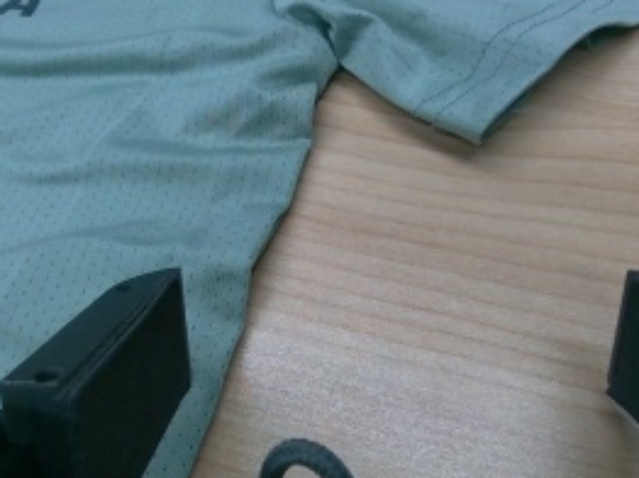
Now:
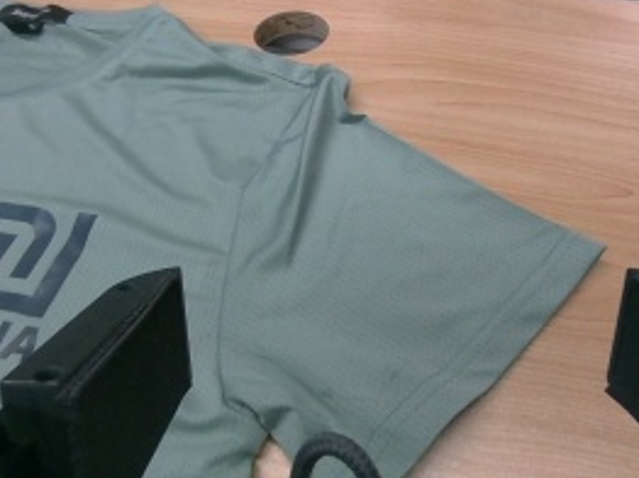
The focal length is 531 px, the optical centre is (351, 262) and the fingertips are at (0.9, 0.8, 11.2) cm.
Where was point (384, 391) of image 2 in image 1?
[497, 11]
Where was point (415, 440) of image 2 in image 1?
[546, 47]
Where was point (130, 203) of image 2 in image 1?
out of view
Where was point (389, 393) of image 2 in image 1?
[504, 14]
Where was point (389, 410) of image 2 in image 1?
[505, 24]
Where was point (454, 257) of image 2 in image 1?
out of view
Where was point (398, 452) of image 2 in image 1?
[520, 63]
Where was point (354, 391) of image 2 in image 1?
[456, 8]
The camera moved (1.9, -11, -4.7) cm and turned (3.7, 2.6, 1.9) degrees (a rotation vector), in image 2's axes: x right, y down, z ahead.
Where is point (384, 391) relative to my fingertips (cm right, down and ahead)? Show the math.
In image 1: (497, 11)
Lens distortion: small
With the camera's turn undone = (497, 11) rotated by (-3.7, -2.6, -1.9) degrees = (460, 50)
Shift in y = 50 - 391 = -341 px
Pixels from centre = 50 - 262 = -212 px
Depth = (focal length * move down - pixels from centre * move ahead) / shift = (531 * (-11) - (-212) * (-4.7)) / (-341) = (-5841 - 996.4) / (-341) = -6837.4 / (-341) = 20.1 cm
Right of the camera = (x - centre x) * depth / focal length = (384 - 351) * 20.1 / 531 = 1.2 cm
Down from the camera = (y - centre y) * depth / focal length = (391 - 262) * 20.1 / 531 = 4.9 cm
Offset = (right, down, depth) - fingertips = (1.2, 4.9, 20.1) - (0.9, 0.8, 11.2) = (0.3, 4.1, 8.9) cm
Between the fingers? no
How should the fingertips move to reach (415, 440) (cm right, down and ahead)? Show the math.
In image 1: (546, 47)
Lens distortion: small
With the camera's turn undone = (546, 47) rotated by (-3.7, -2.6, -1.9) degrees = (508, 83)
Shift in y = 83 - 440 = -357 px
Pixels from centre = 83 - 262 = -179 px
Depth = (focal length * move down - pixels from centre * move ahead) / shift = (531 * (-11) - (-179) * (-4.7)) / (-357) = (-5841 - 841.3) / (-357) = -6682.3 / (-357) = 18.7 cm
Right of the camera = (x - centre x) * depth / focal length = (415 - 351) * 18.7 / 531 = 2.3 cm
Down from the camera = (y - centre y) * depth / focal length = (440 - 262) * 18.7 / 531 = 6.3 cm
Offset = (right, down, depth) - fingertips = (2.3, 6.3, 18.7) - (0.9, 0.8, 11.2) = (1.4, 5.5, 7.5) cm
Between the fingers? no
